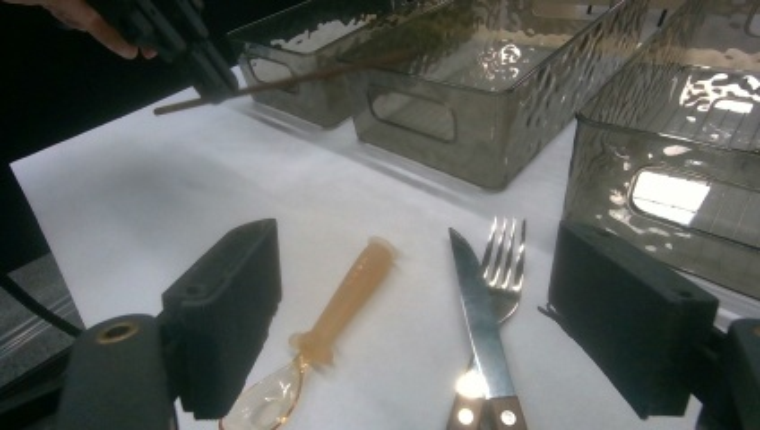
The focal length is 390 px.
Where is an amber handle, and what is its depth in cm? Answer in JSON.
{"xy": [370, 267], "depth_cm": 23.2}
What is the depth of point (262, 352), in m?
0.213
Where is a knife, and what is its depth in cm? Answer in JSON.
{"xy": [495, 405], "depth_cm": 16.4}
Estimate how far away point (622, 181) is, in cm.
19.7
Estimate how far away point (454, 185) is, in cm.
29.1
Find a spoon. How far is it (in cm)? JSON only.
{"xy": [264, 405], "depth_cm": 19.1}
